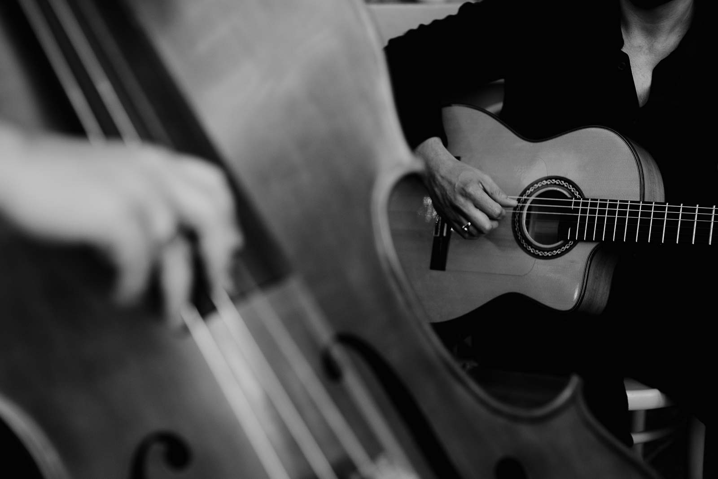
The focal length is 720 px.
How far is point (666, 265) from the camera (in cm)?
100.5
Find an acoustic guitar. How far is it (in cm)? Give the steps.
Location: (542, 222)
Edge pixels: (396, 243), (711, 205)
Apparent size = √((711 - 396)² + (243 - 205)²) = 317 px
Actual size ≈ 45.2 cm
Depth = focal length · actual size / apparent size = 720 · 45.2 / 317 = 102.7 cm
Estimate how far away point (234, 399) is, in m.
0.564
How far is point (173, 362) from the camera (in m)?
0.567
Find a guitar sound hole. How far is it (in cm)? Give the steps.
Location: (548, 217)
Edge pixels: (540, 247), (554, 188)
Apparent size = √((554 - 540)² + (247 - 188)²) = 61 px
Actual size ≈ 8.6 cm
Depth = focal length · actual size / apparent size = 720 · 8.6 / 61 = 101.5 cm
